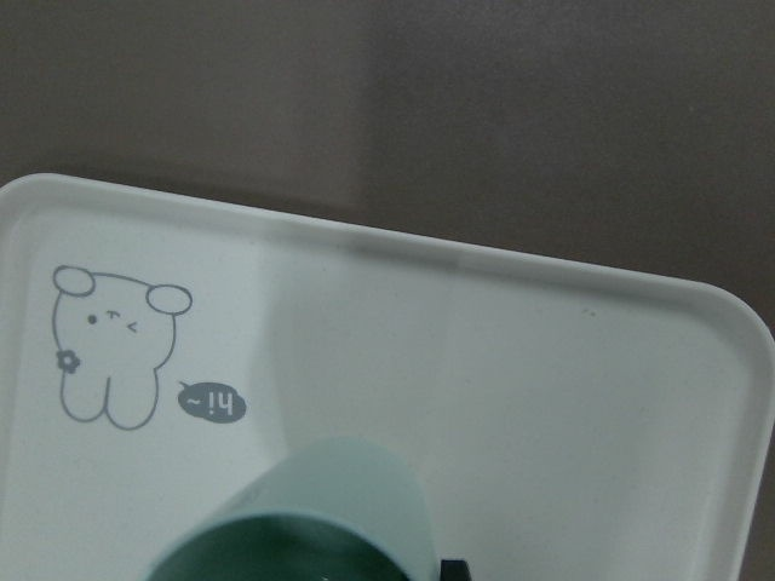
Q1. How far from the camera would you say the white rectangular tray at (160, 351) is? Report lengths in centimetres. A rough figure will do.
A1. 23 cm.

